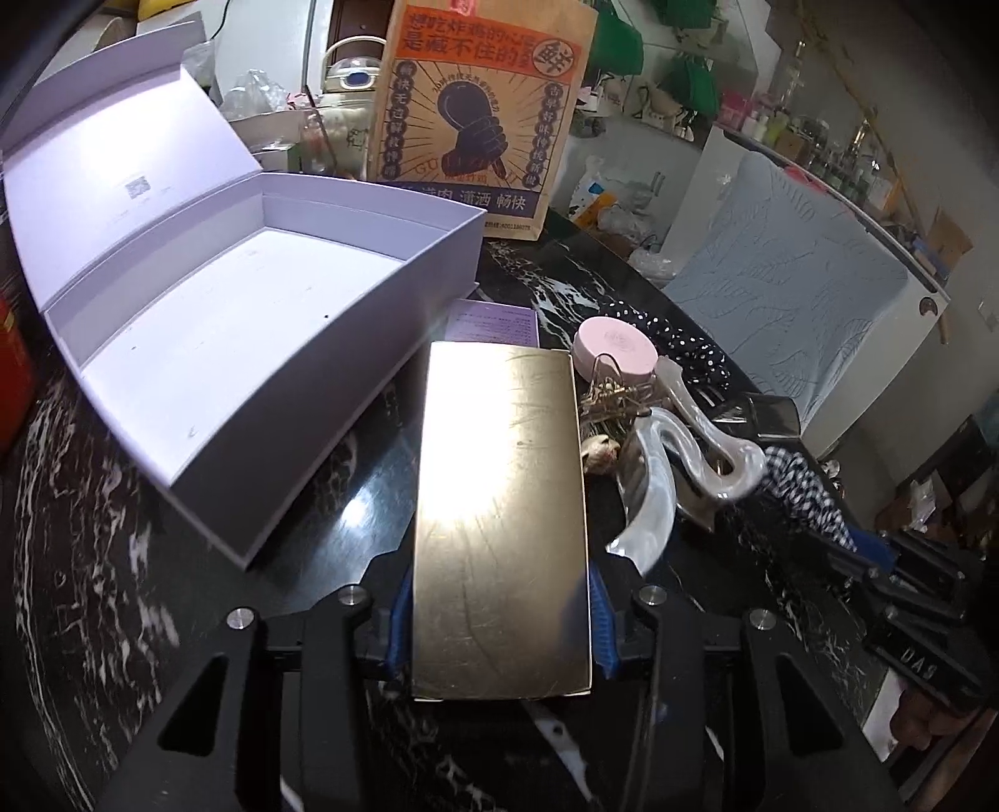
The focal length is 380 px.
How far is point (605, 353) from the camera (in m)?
0.20
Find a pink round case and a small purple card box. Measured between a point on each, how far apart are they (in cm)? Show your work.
Pink round case: at (615, 346), depth ≈ 20.6 cm
Small purple card box: at (494, 321), depth ≈ 20.7 cm
Offset in the image plane ≈ 6.9 cm
Depth offset = 20.7 - 20.6 = 0.1 cm
Distance = √(offset in the image plane² + depth offset²) = √(6.9² + 0.1²) = 6.9 cm
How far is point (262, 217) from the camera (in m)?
0.26
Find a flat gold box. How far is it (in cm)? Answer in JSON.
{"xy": [499, 518], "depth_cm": 9.1}
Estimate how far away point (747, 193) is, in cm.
56.3
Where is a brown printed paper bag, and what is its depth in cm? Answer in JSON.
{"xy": [475, 119], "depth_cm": 22.1}
